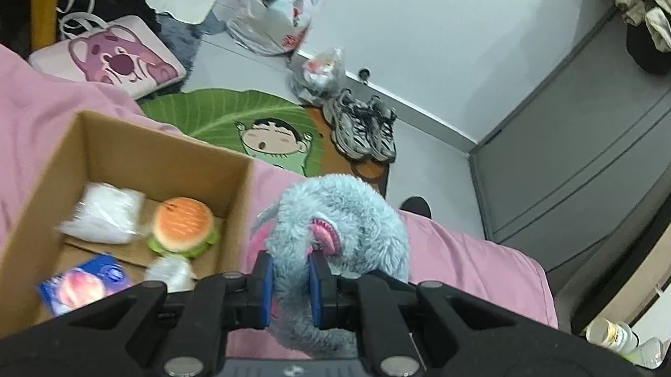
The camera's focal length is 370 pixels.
Now determine: the grey cabinet or the open cardboard box, which is farther from the camera? -> the grey cabinet
Determine whether the burger toy or the green leaf rug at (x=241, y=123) is closer to the camera. -> the burger toy
Camera-to-pink bear cushion range? -> 0.853 m
What's the minimum gripper opening that fits around the burger toy? -> 0.054 m
Please tell me the depth of the blue packet as seen from the camera. -> 0.239 m
